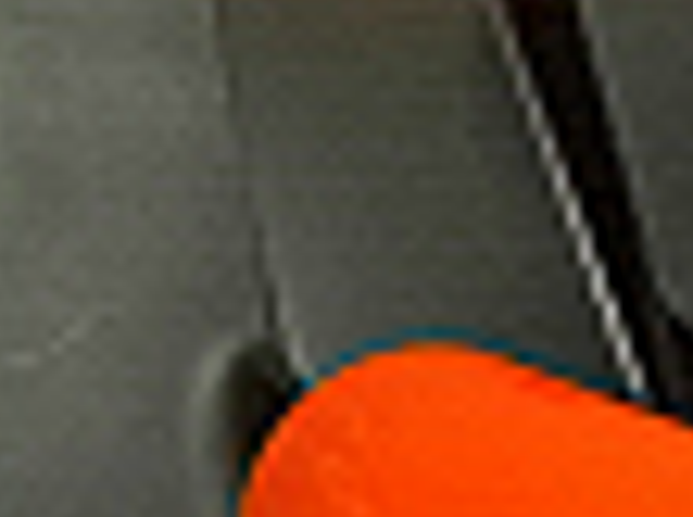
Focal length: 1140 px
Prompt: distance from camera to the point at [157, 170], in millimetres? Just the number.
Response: 471

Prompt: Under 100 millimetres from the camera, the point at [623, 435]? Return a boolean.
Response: false

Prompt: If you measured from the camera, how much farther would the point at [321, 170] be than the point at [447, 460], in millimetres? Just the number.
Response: 401

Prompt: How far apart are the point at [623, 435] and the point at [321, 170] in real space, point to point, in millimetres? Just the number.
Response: 411

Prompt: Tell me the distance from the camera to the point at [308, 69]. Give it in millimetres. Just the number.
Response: 572

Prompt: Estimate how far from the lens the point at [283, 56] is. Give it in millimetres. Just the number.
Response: 570

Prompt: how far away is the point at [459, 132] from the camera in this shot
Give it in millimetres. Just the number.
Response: 593

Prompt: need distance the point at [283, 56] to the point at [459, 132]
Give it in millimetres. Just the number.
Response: 96

